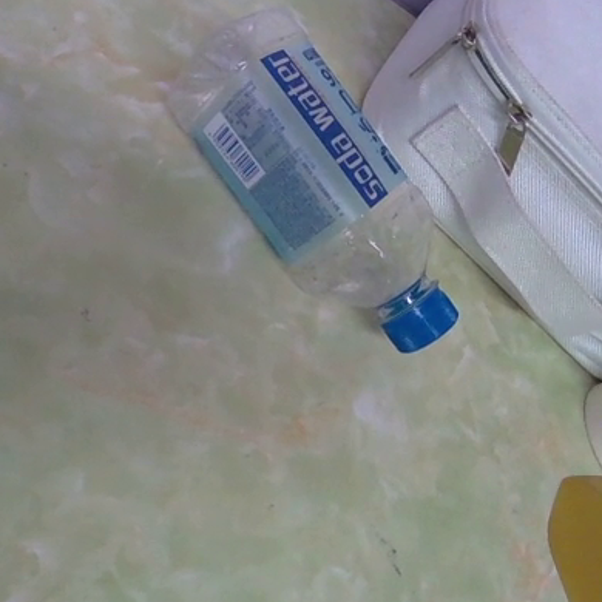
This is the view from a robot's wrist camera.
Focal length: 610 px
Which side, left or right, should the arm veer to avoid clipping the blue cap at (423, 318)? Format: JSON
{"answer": "left"}
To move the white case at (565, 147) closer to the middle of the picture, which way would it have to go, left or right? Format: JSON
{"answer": "left"}
